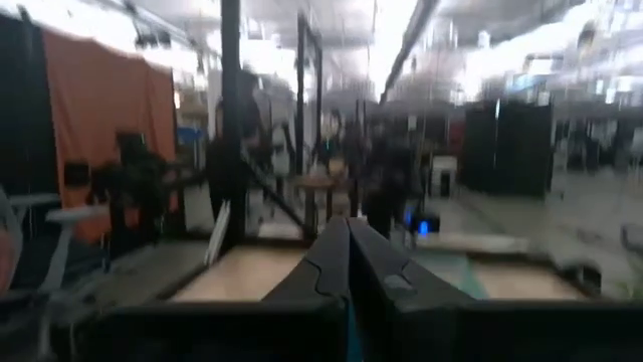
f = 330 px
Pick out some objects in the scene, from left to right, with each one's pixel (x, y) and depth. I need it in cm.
1. black metal frame: [232, 37], 76.3 cm
2. black metal frame: [305, 36], 408.4 cm
3. wooden stool: [310, 185], 207.9 cm
4. black partition panel: [477, 159], 508.6 cm
5. black partition panel: [523, 149], 489.7 cm

